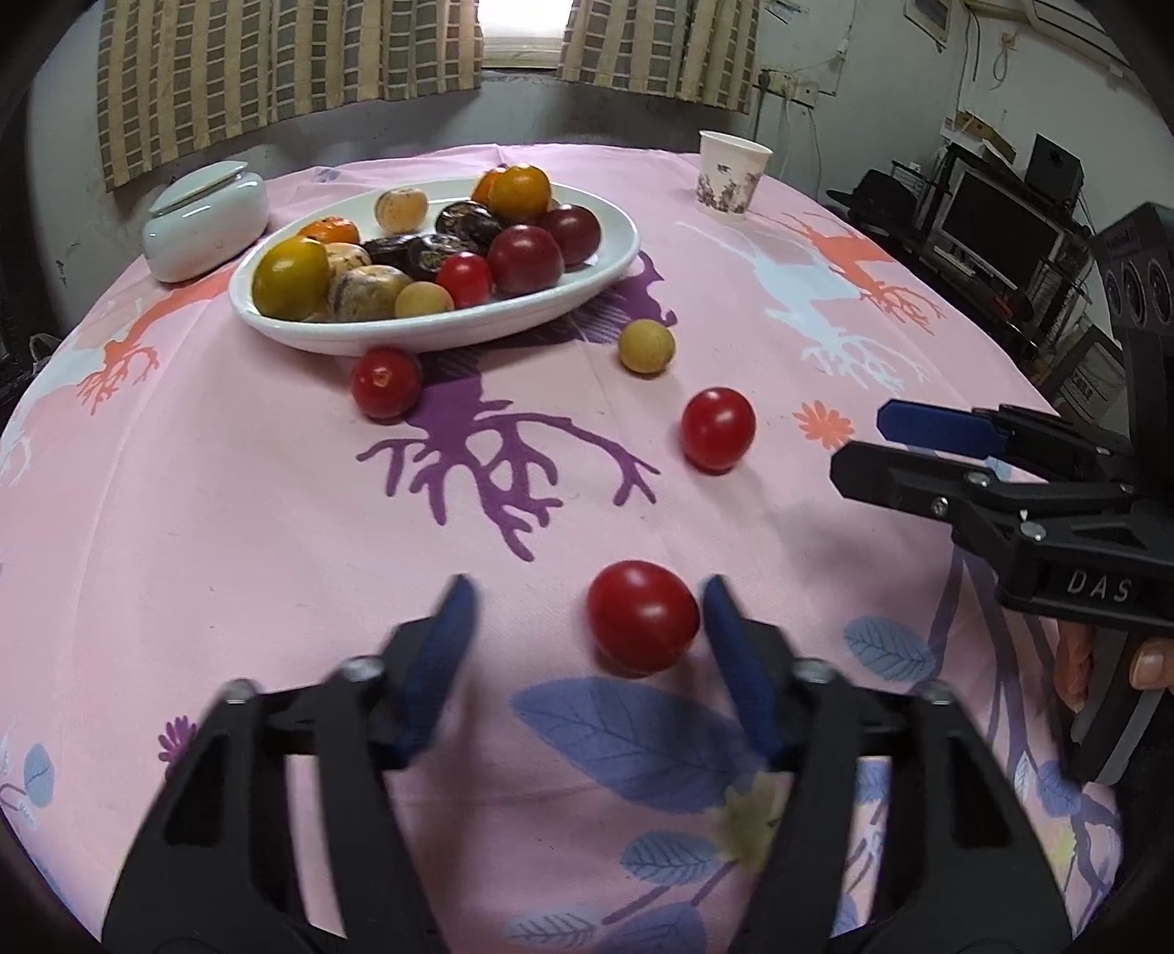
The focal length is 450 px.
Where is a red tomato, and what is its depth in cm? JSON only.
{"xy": [642, 614], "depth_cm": 11.0}
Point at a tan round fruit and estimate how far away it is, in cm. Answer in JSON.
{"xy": [646, 343], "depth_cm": 19.3}
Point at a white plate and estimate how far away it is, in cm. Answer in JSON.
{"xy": [470, 326], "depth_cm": 16.9}
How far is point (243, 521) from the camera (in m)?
0.13
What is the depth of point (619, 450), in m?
0.17
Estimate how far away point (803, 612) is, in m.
0.14
